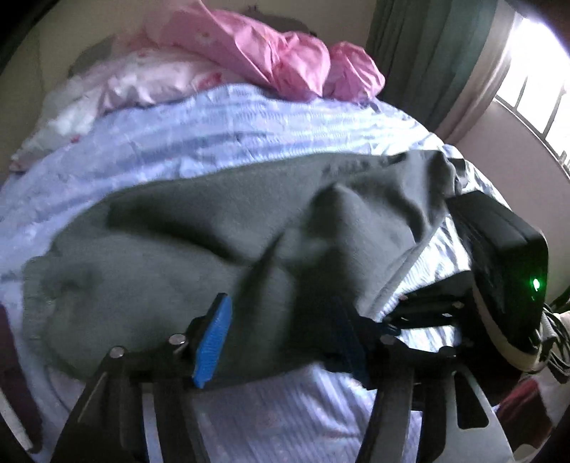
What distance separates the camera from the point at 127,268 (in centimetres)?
16.6

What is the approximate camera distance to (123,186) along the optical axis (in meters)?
0.281

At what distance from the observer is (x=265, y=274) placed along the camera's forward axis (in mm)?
206

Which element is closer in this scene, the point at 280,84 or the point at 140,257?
the point at 140,257

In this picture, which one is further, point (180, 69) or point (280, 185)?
point (180, 69)

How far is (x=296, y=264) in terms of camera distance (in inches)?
8.43

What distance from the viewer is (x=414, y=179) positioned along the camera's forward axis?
302 mm

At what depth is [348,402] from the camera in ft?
0.562

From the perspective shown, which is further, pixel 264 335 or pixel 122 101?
pixel 122 101

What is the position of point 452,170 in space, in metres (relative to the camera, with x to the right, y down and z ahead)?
(0.331, -0.142, 0.312)

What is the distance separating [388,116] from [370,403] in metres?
0.845

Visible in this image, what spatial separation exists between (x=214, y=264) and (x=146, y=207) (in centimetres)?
9.0

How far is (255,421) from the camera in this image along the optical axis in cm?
15.1

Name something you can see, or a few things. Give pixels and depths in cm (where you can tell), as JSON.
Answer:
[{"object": "bright window", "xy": [534, 89]}, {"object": "pink duvet", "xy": [285, 60], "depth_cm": 44.6}, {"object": "green curtain", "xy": [427, 53]}, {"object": "light blue floral bed sheet", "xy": [249, 120], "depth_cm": 33.9}]

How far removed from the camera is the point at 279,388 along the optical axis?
0.570 feet

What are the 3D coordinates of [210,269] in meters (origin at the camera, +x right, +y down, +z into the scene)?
(-0.067, 0.024, 0.198)

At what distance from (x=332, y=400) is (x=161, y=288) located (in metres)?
0.193

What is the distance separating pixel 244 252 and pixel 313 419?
18.1 centimetres
